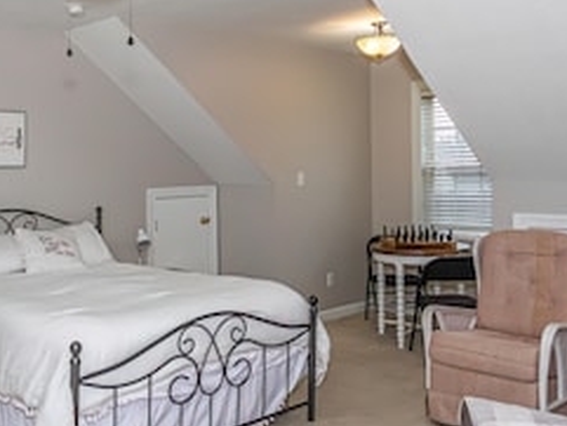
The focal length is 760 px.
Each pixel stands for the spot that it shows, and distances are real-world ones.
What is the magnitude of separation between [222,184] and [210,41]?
157 cm

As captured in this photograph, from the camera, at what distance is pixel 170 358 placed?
3626mm

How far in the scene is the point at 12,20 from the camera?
16.6ft

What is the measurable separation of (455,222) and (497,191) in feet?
6.60

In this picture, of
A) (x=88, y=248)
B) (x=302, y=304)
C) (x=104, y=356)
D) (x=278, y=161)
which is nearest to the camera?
(x=104, y=356)

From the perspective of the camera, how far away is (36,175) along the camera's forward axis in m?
5.46

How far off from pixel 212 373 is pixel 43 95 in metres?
2.73

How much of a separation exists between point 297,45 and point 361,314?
2659mm

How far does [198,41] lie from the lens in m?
5.58

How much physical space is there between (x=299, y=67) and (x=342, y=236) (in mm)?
1713

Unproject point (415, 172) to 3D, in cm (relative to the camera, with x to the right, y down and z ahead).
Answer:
(120, -39, 739)

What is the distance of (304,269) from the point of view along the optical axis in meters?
6.98

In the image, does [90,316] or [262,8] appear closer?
[90,316]

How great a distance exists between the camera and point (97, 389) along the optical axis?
3.33 metres

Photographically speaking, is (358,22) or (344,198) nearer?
(358,22)

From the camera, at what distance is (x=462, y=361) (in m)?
4.33

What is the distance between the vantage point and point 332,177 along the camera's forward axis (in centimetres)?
720

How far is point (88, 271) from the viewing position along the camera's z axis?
487cm

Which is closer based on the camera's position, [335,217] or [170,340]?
[170,340]

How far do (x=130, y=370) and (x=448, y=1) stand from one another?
2315 millimetres

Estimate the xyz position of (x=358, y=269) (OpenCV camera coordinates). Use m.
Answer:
(0.69, 0.53, 7.58)

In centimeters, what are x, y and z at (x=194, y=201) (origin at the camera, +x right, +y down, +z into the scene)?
(-80, -11, 659)

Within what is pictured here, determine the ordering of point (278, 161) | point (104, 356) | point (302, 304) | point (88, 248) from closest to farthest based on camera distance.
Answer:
point (104, 356)
point (302, 304)
point (88, 248)
point (278, 161)
